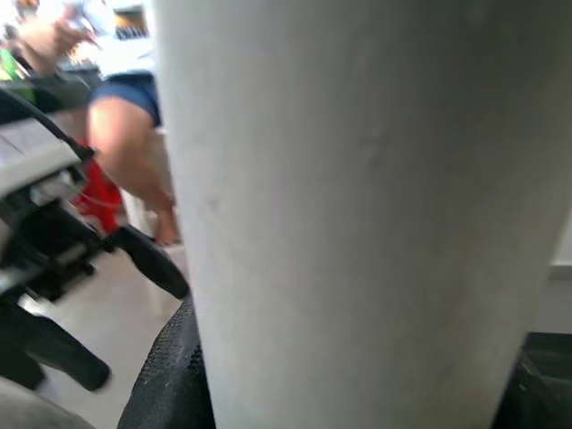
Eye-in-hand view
[request] i need the depth for pixel (524, 180)
Round it. Write numbers in words.
[reply] Five centimetres.
[request] i need the depth for pixel (490, 107)
Round it. Write numbers in words.
[reply] Four centimetres.
[request] Would you say pixel (468, 62) lies more than 9 centimetres from where the camera is? Write 1 for yes and 0 for no.
[reply] 0
[request] Find the distance between pixel (320, 292) and pixel (468, 62). Round it. Write numbers in words.
[reply] Three centimetres.
[request] From the camera, how far is pixel (358, 114)? Round it. Write numbers in words.
[reply] Four centimetres.
[request] need distance pixel (524, 180) to pixel (490, 107)
Round it. Write numbers in words.
[reply] One centimetre.
[request] Compute the norm of the vector from pixel (358, 114) to pixel (438, 49). Round it. Write numbers in words.
[reply] One centimetre.
[request] Does the gap between the lens and pixel (438, 49) exceed 8 centimetres? Write 1 for yes and 0 for no.
[reply] 0
